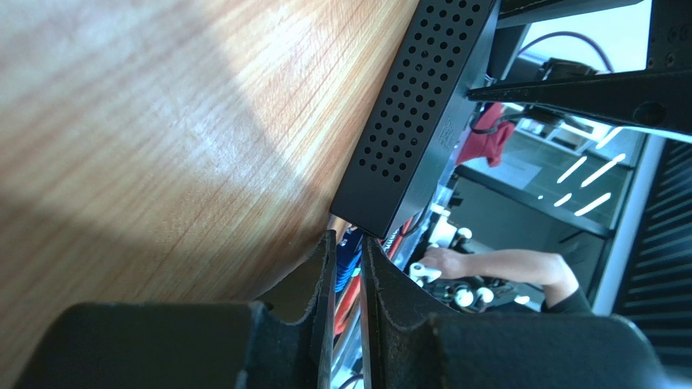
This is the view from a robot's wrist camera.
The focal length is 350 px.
Input: Which is at a greater distance from the camera, the spot at pixel (607,236) or the spot at pixel (467,350)?
Output: spot at pixel (607,236)
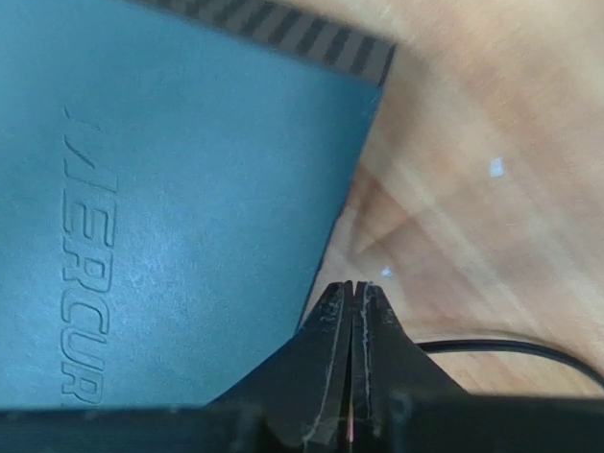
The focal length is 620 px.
Input: Which is at a greater distance from the camera, the spot at pixel (369,72) or the spot at pixel (175,222)?
Output: spot at pixel (175,222)
